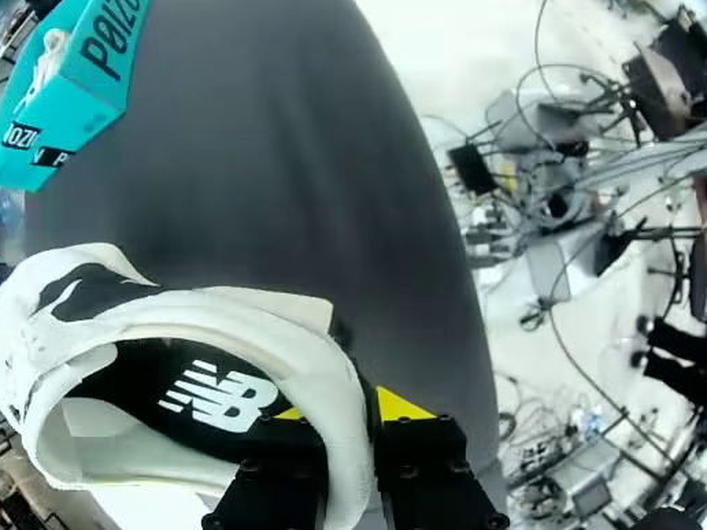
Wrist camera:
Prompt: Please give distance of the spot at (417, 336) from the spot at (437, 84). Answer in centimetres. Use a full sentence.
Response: distance from the spot at (417, 336) to the spot at (437, 84) is roughly 117.9 centimetres

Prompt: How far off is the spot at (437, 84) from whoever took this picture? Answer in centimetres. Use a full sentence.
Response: The spot at (437, 84) lies at roughly 104.6 centimetres from the camera.

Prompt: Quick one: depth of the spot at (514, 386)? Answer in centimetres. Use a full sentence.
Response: From the viewpoint of this photo, the spot at (514, 386) is 109.8 centimetres away.

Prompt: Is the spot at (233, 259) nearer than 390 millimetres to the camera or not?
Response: Yes

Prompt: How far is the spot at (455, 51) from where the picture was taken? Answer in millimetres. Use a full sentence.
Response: The spot at (455, 51) lies at roughly 1052 millimetres from the camera.

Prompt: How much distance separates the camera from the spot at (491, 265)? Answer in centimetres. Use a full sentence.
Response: Along the camera's viewing axis, the spot at (491, 265) is 92.4 centimetres out.

